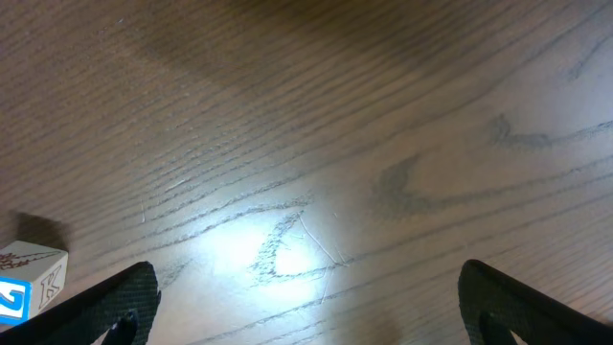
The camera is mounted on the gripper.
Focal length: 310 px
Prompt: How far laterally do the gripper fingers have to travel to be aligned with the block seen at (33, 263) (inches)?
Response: Left: 5.9 in.

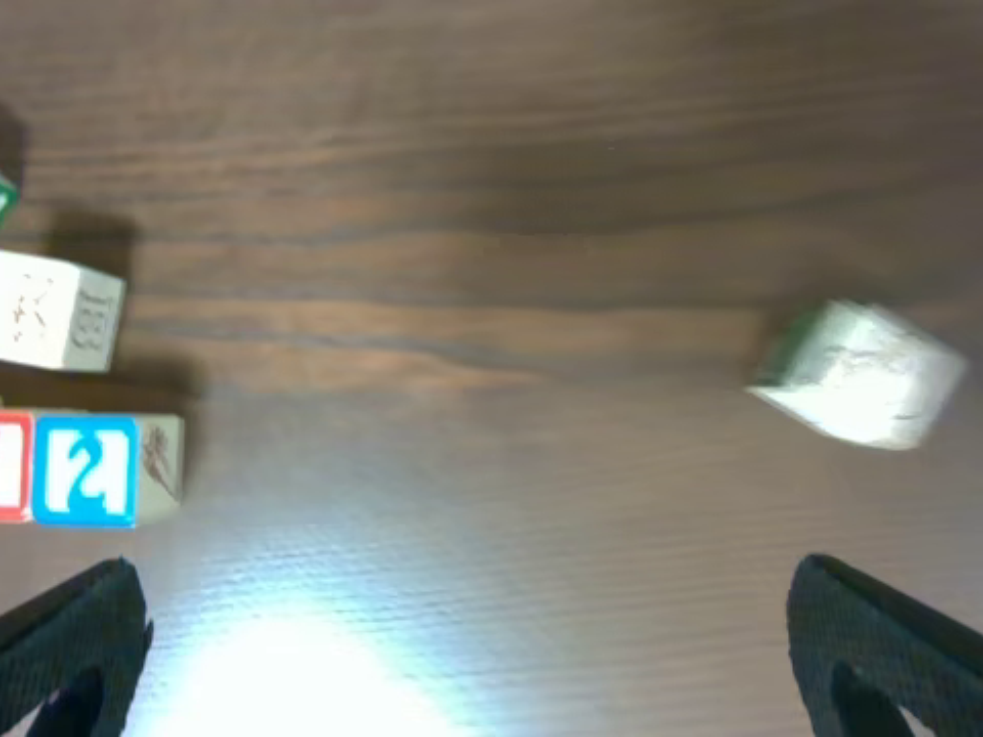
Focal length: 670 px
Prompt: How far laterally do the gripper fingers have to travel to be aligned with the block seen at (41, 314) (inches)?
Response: Left: 4.6 in.

